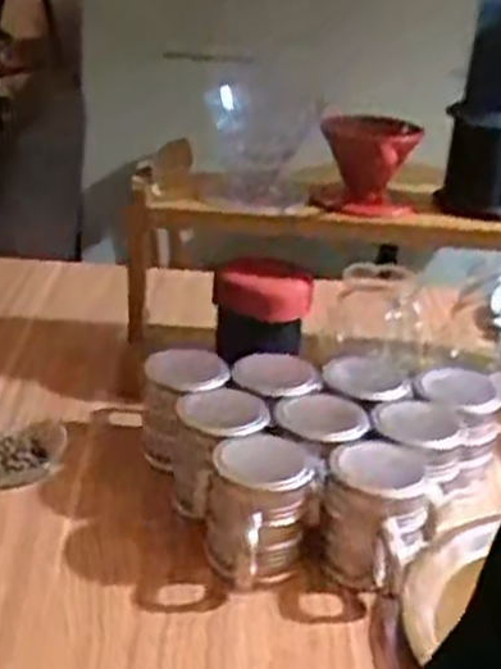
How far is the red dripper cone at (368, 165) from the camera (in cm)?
91.5
